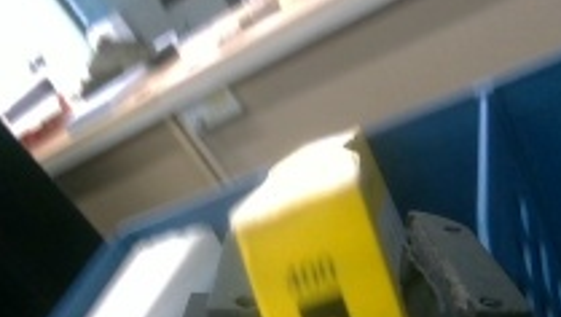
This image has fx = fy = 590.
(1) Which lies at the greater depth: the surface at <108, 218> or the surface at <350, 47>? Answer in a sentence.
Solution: I'd go with the surface at <108, 218>.
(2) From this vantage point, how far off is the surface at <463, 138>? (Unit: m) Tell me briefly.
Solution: 0.19 m, roughly.
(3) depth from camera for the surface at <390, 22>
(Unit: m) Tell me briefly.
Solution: About 1.34 m.
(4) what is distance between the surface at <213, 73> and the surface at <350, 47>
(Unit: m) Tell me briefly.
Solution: ~0.35 m
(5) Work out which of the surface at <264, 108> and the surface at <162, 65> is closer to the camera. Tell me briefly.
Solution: The surface at <264, 108>, I think.
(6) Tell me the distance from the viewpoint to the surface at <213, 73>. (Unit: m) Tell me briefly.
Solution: Around 1.49 m.
